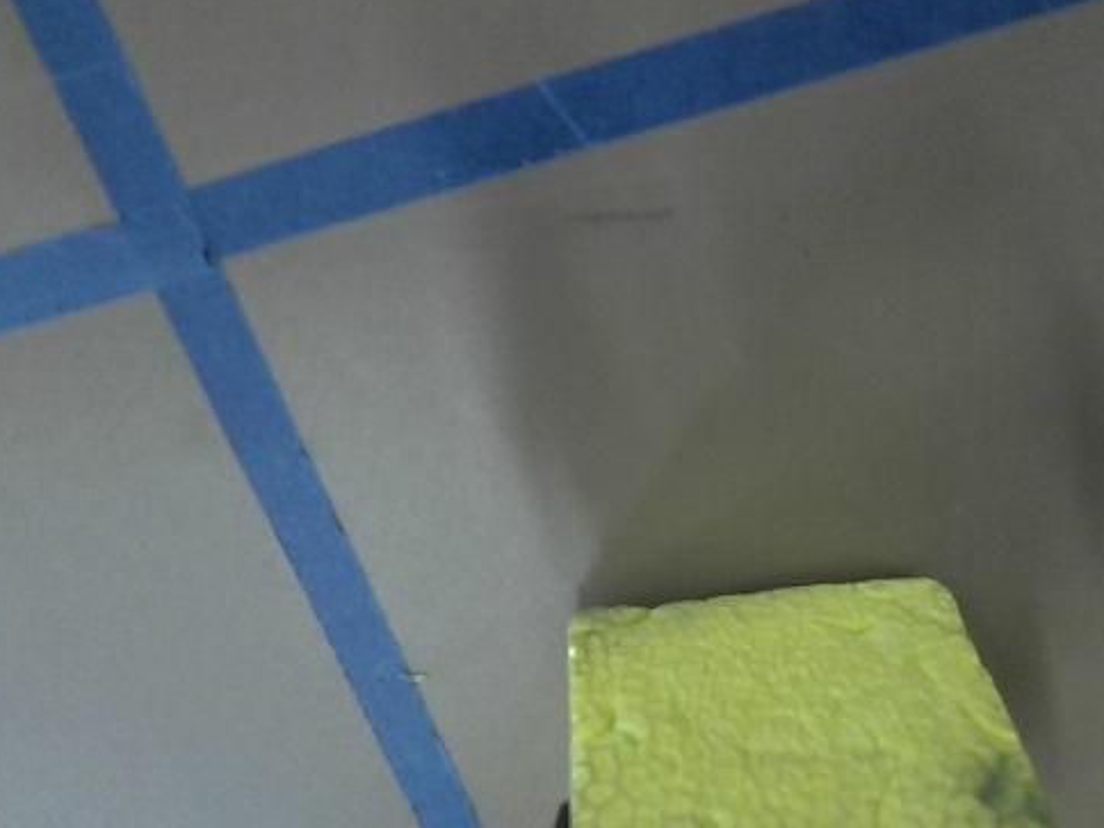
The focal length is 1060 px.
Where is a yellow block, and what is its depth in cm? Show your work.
Pixel: (815, 822)
Edge pixels: (573, 794), (1043, 794)
Size in the image = 1043 − 573 = 470 px
Actual size ≈ 5.9 cm
Depth = focal length × actual size / size in the image = 1060 × 5.9 / 470 = 13.3 cm
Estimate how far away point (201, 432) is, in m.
0.155
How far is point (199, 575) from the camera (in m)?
0.165
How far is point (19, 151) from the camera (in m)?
0.138
